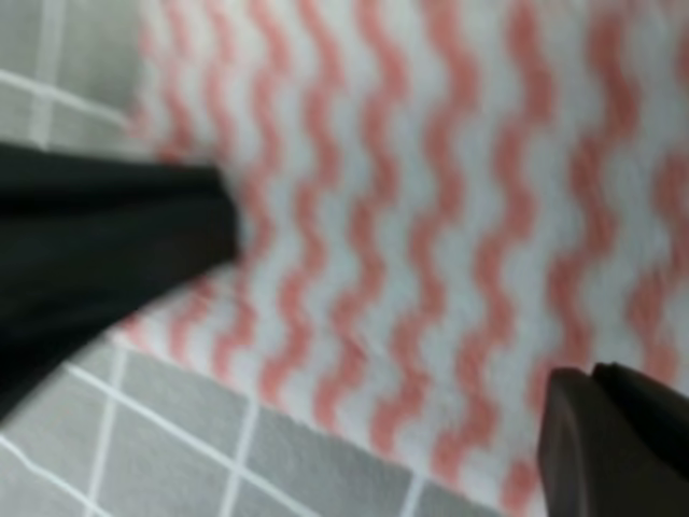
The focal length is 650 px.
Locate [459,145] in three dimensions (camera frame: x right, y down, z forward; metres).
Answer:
(0.028, -0.029, 0.147)

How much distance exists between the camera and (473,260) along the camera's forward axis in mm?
147

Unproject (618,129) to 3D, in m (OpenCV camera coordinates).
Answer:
(0.057, -0.030, 0.132)

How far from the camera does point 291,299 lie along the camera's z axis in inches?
6.68

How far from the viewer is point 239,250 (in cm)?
17.6

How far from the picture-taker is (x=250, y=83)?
6.71 inches

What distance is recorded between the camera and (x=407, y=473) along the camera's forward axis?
0.161 m

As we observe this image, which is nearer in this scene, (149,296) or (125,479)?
(149,296)

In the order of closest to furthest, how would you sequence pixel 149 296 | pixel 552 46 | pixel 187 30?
pixel 552 46 → pixel 149 296 → pixel 187 30

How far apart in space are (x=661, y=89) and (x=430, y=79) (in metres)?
0.047

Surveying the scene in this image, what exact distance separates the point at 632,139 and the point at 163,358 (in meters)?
0.135

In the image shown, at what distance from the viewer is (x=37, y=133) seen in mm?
215

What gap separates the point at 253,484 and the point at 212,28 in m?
0.124

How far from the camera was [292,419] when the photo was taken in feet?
0.574

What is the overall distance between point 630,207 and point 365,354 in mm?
68

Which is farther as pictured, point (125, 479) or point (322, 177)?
point (125, 479)

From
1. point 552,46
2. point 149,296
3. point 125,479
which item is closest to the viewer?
point 552,46

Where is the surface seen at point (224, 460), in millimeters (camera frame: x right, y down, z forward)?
(-31, 52, 187)

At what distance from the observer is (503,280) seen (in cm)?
14.4

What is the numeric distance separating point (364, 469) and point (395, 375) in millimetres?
27

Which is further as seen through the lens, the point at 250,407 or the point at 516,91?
the point at 250,407

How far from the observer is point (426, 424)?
15.4 centimetres
